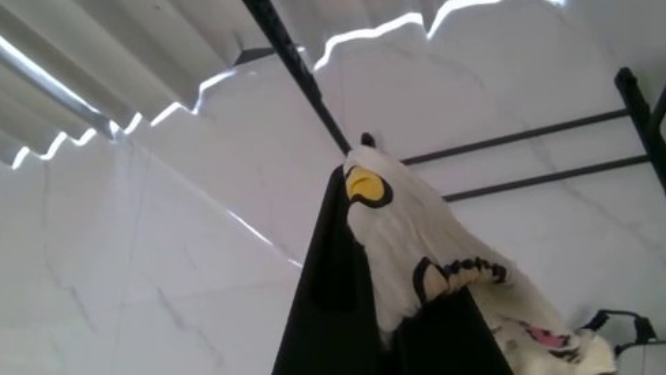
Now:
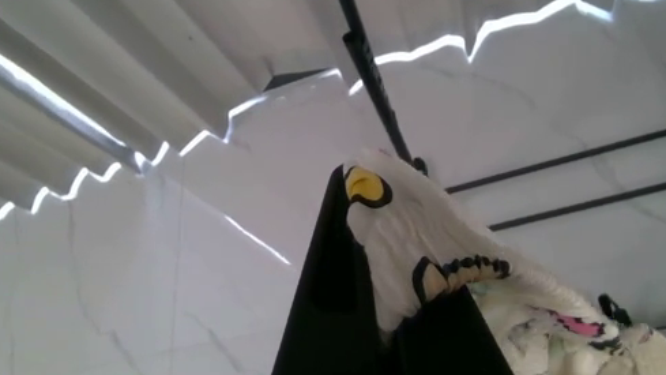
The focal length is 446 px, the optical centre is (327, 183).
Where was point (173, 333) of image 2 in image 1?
[127, 290]
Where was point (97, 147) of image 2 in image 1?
[74, 114]
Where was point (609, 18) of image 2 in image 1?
[562, 3]
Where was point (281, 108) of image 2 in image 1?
[250, 82]
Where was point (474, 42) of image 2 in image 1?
[433, 21]
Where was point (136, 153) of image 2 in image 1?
[111, 121]
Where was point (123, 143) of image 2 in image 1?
[98, 111]
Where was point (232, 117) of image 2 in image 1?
[202, 90]
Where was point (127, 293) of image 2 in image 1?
[89, 252]
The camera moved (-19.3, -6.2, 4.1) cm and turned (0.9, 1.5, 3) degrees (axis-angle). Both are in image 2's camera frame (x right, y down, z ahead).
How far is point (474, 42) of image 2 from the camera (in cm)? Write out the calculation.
Match in image 1: (433, 21)
Lens distortion: small
Corrected for the turn = (433, 21) rotated by (-0.9, -1.5, -3) degrees = (412, 25)
Parallax in x = 412 - 474 = -62 px
Pixels from centre = 412 - 327 = 85 px
Depth = (focal length * move right - pixels from centre * move ahead) / parallax = (446 * (-19.3) - 85 * 4.1) / (-62) = (-8607.8 - 348.5) / (-62) = -8956.3 / (-62) = 144.5 cm
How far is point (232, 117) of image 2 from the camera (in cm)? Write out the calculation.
Match in image 1: (202, 90)
Lens distortion: small
Corrected for the turn = (202, 90) rotated by (-0.9, -1.5, -3) degrees = (185, 104)
Parallax in x = 185 - 232 = -47 px
Pixels from centre = 185 - 327 = -142 px
Depth = (focal length * move right - pixels from centre * move ahead) / parallax = (446 * (-19.3) - (-142) * 4.1) / (-47) = (-8607.8 - (-582.2)) / (-47) = -8025.6 / (-47) = 170.8 cm
